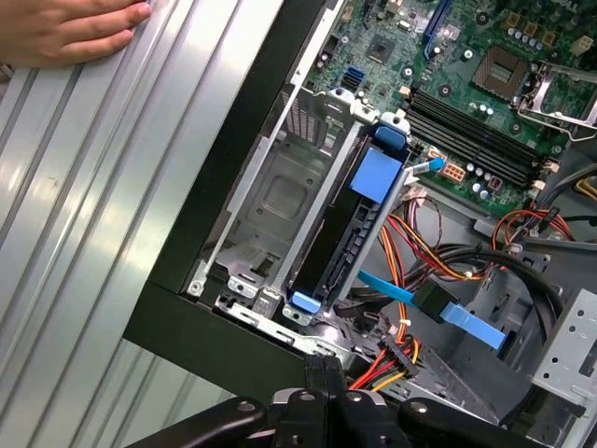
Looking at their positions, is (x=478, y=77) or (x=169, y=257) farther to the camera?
(x=478, y=77)

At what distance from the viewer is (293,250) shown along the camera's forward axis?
21.5 cm

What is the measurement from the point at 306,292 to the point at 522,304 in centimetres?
25.7

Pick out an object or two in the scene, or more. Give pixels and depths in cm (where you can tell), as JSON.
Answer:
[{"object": "metal drive cage", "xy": [270, 201], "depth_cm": 36.5}, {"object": "blue data cable", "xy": [470, 323]}, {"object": "disk", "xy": [337, 248], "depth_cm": 21.5}]

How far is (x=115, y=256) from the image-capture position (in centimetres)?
37.5

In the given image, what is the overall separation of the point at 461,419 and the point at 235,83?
34.8cm

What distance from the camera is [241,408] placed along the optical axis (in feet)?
0.334

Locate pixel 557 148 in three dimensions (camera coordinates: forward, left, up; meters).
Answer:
(0.341, -0.242, 0.075)

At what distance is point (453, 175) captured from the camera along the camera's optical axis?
340mm

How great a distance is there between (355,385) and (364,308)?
0.114 metres

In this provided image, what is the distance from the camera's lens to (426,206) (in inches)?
14.09

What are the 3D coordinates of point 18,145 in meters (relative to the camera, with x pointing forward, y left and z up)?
(0.369, 0.284, 0.085)

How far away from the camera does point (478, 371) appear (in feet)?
1.023

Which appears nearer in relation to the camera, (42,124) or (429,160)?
(429,160)

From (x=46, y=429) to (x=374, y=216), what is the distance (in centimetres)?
41.3

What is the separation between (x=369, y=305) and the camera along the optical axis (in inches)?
11.89

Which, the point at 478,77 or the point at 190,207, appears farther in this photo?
the point at 478,77

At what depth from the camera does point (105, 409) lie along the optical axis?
1.251ft
